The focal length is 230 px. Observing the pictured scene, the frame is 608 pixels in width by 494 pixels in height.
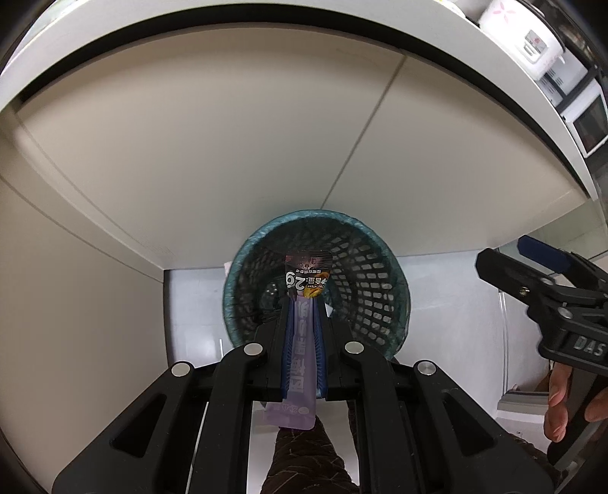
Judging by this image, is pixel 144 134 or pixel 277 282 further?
pixel 277 282

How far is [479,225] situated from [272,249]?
2.038 feet

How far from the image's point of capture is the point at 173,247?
0.492 m

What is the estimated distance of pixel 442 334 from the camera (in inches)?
33.90

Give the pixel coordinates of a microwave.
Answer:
(589, 121)

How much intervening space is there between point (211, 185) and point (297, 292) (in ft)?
0.750

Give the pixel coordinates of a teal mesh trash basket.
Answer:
(395,289)

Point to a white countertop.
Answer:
[266,8]

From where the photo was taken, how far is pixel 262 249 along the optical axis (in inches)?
14.52

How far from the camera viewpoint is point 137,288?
484 mm

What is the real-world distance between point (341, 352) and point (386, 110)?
0.224 metres

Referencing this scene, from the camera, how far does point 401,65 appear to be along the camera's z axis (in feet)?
0.456

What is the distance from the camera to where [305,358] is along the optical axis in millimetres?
113

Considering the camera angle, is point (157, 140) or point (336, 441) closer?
point (157, 140)

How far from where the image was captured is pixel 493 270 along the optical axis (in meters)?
0.098

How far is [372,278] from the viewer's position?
16.04 inches

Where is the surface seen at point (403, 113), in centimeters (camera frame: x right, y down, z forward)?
(10.5, -14.1, 19.6)

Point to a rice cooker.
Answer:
(528,38)

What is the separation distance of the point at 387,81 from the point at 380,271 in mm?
300

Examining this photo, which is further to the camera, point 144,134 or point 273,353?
point 144,134

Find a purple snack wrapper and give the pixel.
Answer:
[300, 357]

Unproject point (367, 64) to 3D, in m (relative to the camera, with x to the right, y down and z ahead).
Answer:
(0.054, -0.153, 0.143)
